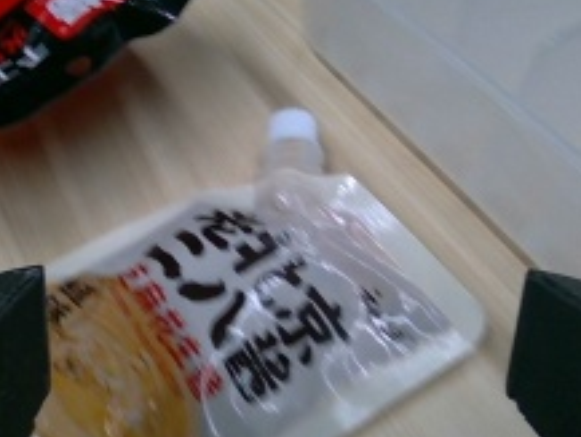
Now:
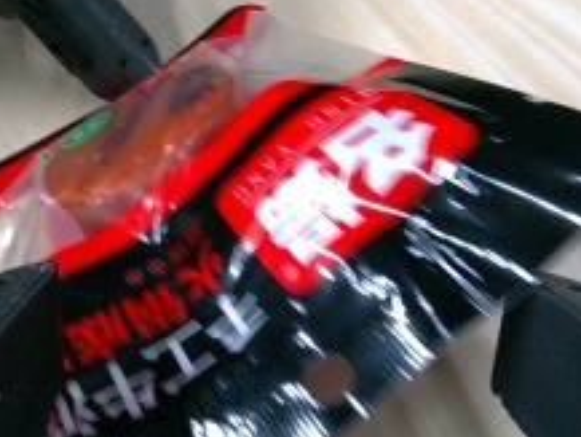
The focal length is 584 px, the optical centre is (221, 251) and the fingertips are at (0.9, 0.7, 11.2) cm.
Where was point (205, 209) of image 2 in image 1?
[18, 12]
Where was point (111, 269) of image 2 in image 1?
out of view
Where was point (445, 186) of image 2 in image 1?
out of view
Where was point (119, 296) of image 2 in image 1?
out of view
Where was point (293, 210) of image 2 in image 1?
[66, 2]
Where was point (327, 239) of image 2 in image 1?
[84, 14]
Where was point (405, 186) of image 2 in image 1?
out of view
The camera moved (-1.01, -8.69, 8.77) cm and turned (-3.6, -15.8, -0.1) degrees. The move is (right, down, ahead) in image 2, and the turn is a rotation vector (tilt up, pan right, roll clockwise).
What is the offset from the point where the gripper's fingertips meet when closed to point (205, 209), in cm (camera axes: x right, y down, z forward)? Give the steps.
Same point in image 1: (18, 12)
Lens distortion: small
Corrected for the turn = (18, 12) rotated by (3.6, 15.8, 0.1) degrees = (184, -18)
Shift in y = -18 − 209 = -227 px
Pixels from centre = -18 − 251 = -269 px
Depth = (focal length × move down − pixels from centre × move ahead) ÷ shift = (584 × (-8.69) − (-269) × 8.77) ÷ (-227) = (-5074.96 − (-2359.13)) ÷ (-227) = -2715.83 ÷ (-227) = 12.0 cm
Right of the camera = (x − centre x) × depth ÷ focal length = (205 − 221) × 12.0 ÷ 584 = -0.3 cm
Down from the camera = (y − centre y) × depth ÷ focal length = (209 − 251) × 12.0 ÷ 584 = -0.9 cm
From the fingertips = (right, down, depth) − fingertips = (-0.3, -0.9, 12.0) − (0.9, 0.7, 11.2) = (-1.2, -1.6, 0.8) cm
Between the fingers? maybe
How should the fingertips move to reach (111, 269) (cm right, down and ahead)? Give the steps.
Same point in image 1: out of view, so can't triangulate
Depth by eye ≈ 11.5 cm
Right of the camera = (x − centre x) × depth ÷ focal length = (111 − 221) × 11.5 ÷ 584 = -2.2 cm
Down from the camera = (y − centre y) × depth ÷ focal length = (269 − 251) × 11.5 ÷ 584 = 0.4 cm
From the fingertips = (right, down, depth) − fingertips = (-2.2, 0.4, 11.5) − (0.9, 0.7, 11.2) = (-3.1, -0.3, 0.3) cm
Between the fingers? maybe
